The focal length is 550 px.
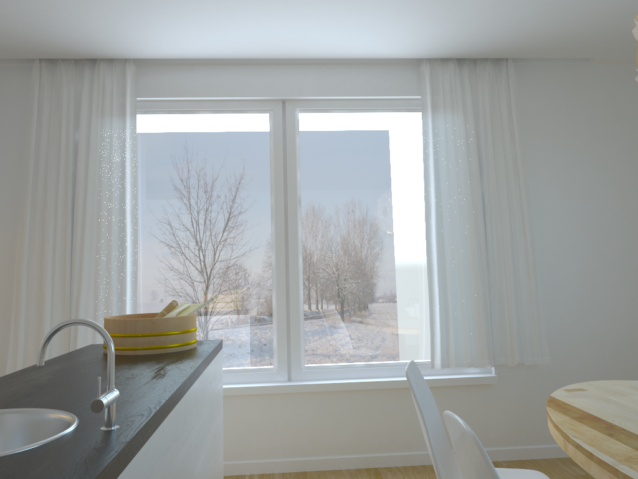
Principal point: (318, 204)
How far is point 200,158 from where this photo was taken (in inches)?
150

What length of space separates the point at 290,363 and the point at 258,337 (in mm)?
274

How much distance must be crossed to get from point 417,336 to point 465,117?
155cm

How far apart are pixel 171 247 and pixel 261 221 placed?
637 millimetres

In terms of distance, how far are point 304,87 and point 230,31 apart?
2.33ft

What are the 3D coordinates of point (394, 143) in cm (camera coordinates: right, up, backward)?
(54, 43, -393)

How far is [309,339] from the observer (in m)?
3.71

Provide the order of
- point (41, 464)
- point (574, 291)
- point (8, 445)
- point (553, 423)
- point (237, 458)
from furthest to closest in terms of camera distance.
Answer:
1. point (574, 291)
2. point (237, 458)
3. point (553, 423)
4. point (8, 445)
5. point (41, 464)

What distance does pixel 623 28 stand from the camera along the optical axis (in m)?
3.43

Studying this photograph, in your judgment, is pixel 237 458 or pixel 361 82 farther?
pixel 361 82

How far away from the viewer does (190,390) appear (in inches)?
65.6

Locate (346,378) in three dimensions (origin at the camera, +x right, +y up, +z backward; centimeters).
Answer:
(18, -115, -366)

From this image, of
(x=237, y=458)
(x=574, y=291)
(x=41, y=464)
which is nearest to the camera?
(x=41, y=464)

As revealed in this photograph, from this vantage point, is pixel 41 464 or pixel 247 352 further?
pixel 247 352

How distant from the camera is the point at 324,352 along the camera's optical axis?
12.2 feet

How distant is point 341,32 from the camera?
338 cm

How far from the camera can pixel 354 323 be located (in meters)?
3.75

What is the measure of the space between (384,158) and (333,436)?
6.22 ft

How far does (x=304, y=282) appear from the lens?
148 inches

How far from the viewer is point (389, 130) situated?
3.94 meters

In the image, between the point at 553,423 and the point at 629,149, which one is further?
the point at 629,149

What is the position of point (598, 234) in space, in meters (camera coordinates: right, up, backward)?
(1.95, -0.21, -3.85)

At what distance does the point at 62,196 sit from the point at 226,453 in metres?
1.95
